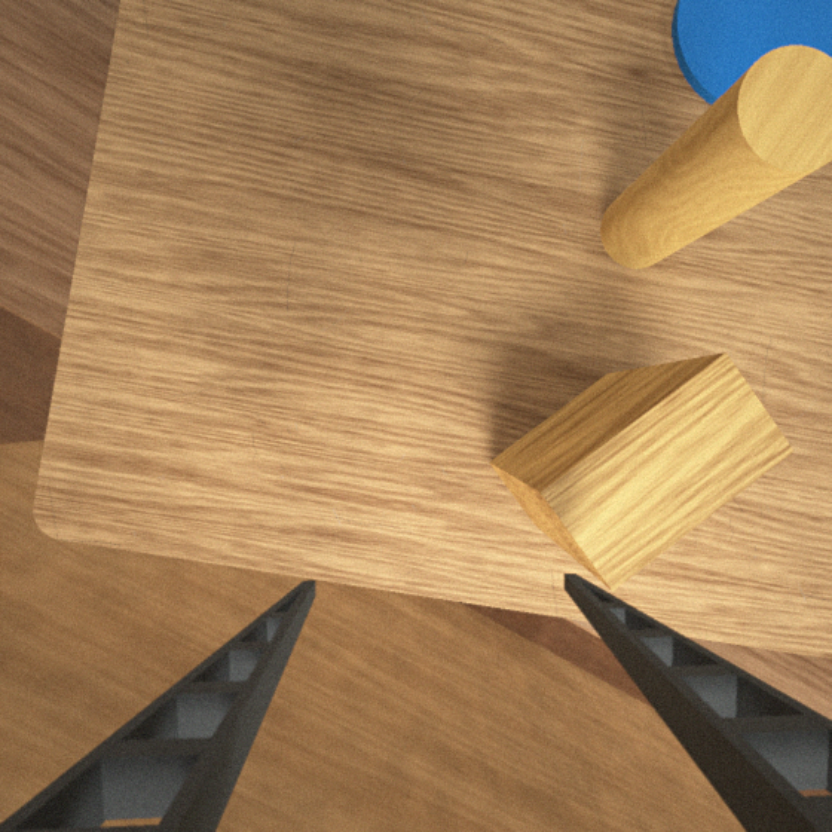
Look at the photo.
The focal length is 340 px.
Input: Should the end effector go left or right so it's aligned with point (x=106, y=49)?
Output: Relative to the gripper, point (x=106, y=49) is on the left.
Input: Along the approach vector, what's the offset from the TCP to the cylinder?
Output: Along the tool axis, the cylinder sits beyond the tool tip by 16 millimeters.
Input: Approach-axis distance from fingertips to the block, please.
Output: Looking down the gripper's axis, the fingertips are behind the block by 12 millimeters.
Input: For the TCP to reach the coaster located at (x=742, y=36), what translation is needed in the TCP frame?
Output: In the end effector's own frame, reaching the coaster takes a move of 179 millimeters right, 265 millimeters up and 90 millimeters forward.
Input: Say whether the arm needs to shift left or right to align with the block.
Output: Measured against the claw, the block lies right.
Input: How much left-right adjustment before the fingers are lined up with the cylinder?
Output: Compared with the fingertips, the cylinder sits off to the side by 105 millimeters right.
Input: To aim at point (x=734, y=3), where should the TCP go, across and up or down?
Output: The sideways and vertical offset from the gripper's axis to point (x=734, y=3) is 174 millimeters right and 283 millimeters up.
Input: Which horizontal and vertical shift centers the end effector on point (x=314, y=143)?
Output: Pointing the fingers straight at point (x=314, y=143) calls for a shift of 62 millimeters left and 200 millimeters up.
